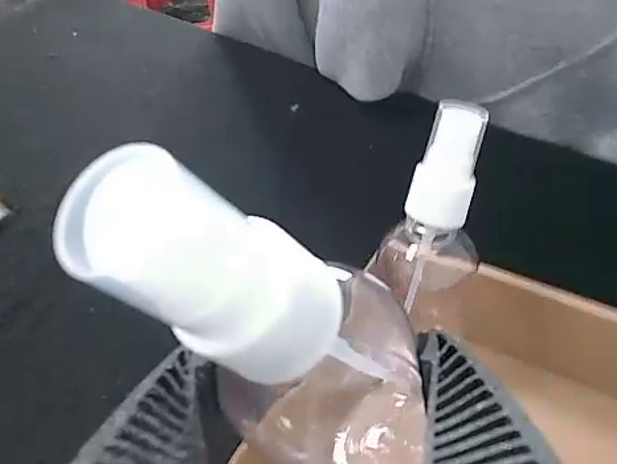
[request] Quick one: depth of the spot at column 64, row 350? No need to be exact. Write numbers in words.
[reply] thirty-one centimetres
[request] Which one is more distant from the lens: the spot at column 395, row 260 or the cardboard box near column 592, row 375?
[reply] the cardboard box near column 592, row 375
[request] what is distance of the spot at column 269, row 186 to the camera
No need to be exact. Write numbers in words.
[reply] thirty-eight centimetres
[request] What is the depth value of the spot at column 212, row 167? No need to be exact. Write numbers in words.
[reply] forty centimetres
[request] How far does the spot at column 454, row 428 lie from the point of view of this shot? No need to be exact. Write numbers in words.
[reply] ten centimetres
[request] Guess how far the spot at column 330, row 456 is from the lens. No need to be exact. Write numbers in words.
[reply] twelve centimetres
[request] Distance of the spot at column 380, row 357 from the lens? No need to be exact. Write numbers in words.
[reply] twelve centimetres
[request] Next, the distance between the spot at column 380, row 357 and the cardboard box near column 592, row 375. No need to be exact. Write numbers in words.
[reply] twenty centimetres
